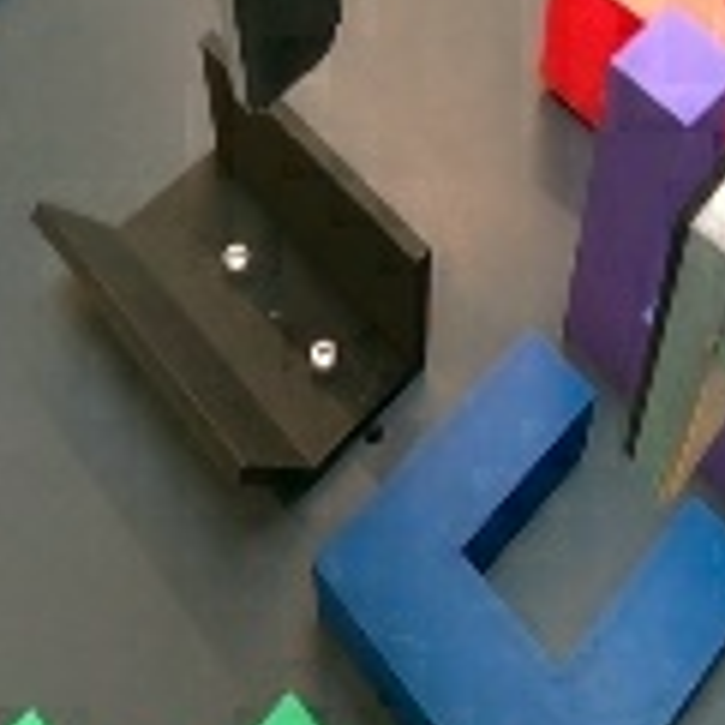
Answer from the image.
depth to the spot at x=110, y=416: 34.8 cm.
estimated depth of the spot at x=590, y=500: 32.4 cm.
distance camera to the spot at x=98, y=374: 35.6 cm.
camera proximity the spot at x=188, y=158 vs the spot at x=26, y=422: The spot at x=26, y=422.
distance camera to the spot at x=464, y=242: 38.0 cm.
the spot at x=62, y=686 camera distance: 30.1 cm.
distance from the spot at x=110, y=416 to the spot at x=26, y=422: 3.1 cm.
the spot at x=98, y=374 / the spot at x=590, y=500 distance: 18.5 cm.
